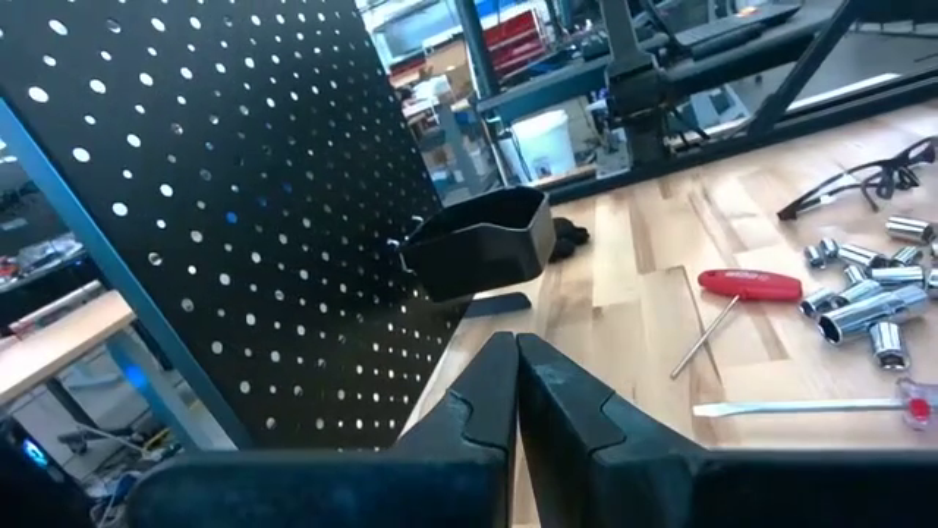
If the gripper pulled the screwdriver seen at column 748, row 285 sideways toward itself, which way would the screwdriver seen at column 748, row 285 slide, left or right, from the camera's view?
Left.
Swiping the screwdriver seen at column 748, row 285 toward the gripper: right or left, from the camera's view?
Left.
